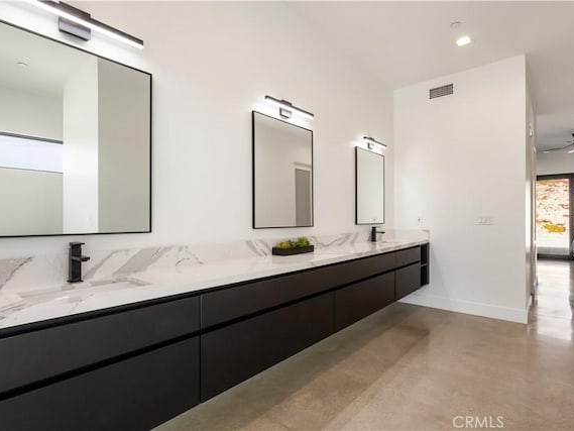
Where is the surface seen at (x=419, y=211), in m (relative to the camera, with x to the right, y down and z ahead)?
(1.91, -0.06, 4.68)

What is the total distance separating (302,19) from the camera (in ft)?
10.6

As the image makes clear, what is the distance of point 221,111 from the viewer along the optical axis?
2461 millimetres

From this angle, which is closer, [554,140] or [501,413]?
[501,413]

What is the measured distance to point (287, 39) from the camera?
3066mm

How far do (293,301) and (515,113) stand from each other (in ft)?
12.1

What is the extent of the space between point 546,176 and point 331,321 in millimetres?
9512

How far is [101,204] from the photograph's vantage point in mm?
1822

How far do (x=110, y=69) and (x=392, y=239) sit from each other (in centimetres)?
385

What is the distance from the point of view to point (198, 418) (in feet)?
6.46

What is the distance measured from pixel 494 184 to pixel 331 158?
215 cm

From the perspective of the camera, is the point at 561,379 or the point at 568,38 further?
the point at 568,38

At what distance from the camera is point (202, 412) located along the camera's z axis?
6.67 ft

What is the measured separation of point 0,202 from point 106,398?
100 cm

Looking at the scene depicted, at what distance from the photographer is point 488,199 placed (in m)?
4.08

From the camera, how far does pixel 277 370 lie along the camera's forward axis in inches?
102

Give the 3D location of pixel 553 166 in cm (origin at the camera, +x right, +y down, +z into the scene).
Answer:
(728, -135, 881)

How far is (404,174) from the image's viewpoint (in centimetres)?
484

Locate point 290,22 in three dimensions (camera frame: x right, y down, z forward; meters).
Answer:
(0.03, -1.85, 3.10)

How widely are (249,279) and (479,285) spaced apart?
3562 millimetres

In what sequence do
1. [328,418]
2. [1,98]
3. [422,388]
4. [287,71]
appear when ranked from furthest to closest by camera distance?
[287,71] > [422,388] > [328,418] > [1,98]

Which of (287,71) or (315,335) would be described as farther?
(287,71)

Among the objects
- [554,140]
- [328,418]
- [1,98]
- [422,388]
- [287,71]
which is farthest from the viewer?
[554,140]
